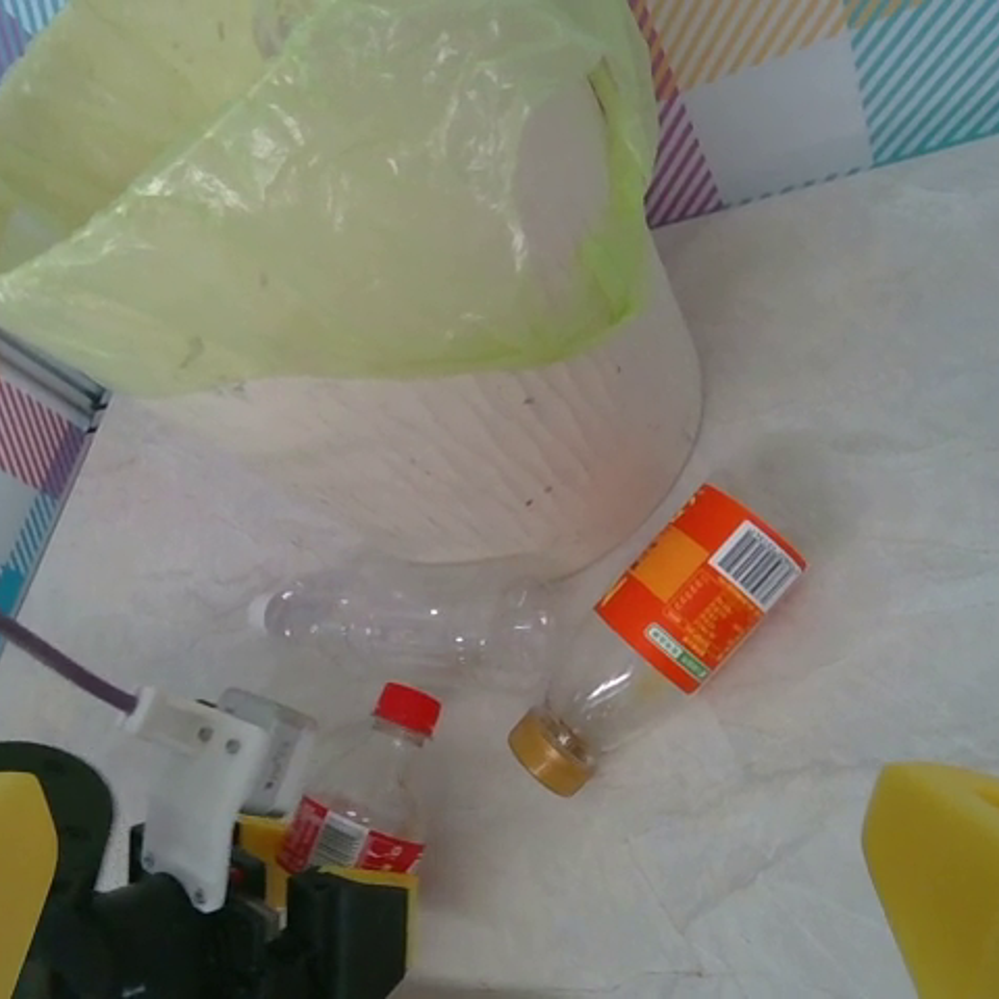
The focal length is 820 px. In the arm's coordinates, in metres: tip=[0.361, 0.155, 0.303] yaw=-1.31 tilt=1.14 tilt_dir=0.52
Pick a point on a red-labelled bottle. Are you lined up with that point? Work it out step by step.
Red-labelled bottle: pixel (361, 816)
Spot straight below the gripper: (850, 987)
Gap right in the picture ~ -0.176 m
Gap up in the picture ~ 0.071 m
Picture right, in the arm's axes = (cos(yaw), sin(yaw)) = (cos(-1.31), sin(-1.31)) = (0.258, -0.966)
Picture up, in the arm's axes = (-sin(yaw), cos(yaw)) = (0.966, 0.258)
Move = gap right * picture right + gap up * picture up = -0.176 * (0.258, -0.966) + 0.071 * (0.966, 0.258) = (0.023, 0.188) m
New position = tip + move = (0.361, 0.155) + (0.023, 0.188) = (0.384, 0.343) m
Distance to move = sqrt(0.023**2 + 0.188**2) = 0.189 m
Lined up (within 0.02 m)? 0.189 >= 0.02, so no
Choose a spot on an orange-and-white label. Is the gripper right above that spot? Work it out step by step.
Orange-and-white label: pixel (716, 567)
Spot straight below the gripper: (850, 987)
Gap right in the picture ~ -0.003 m
Gap up in the picture ~ 0.148 m
Picture right, in the arm's axes = (cos(yaw), sin(yaw)) = (cos(-1.31), sin(-1.31)) = (0.258, -0.966)
Picture up, in the arm's axes = (-sin(yaw), cos(yaw)) = (0.966, 0.258)
Move = gap right * picture right + gap up * picture up = -0.003 * (0.258, -0.966) + 0.148 * (0.966, 0.258) = (0.142, 0.041) m
New position = tip + move = (0.361, 0.155) + (0.142, 0.041) = (0.503, 0.196) m
Distance to move = sqrt(0.142**2 + 0.041**2) = 0.148 m
Lined up (within 0.02 m)? 0.148 >= 0.02, so no
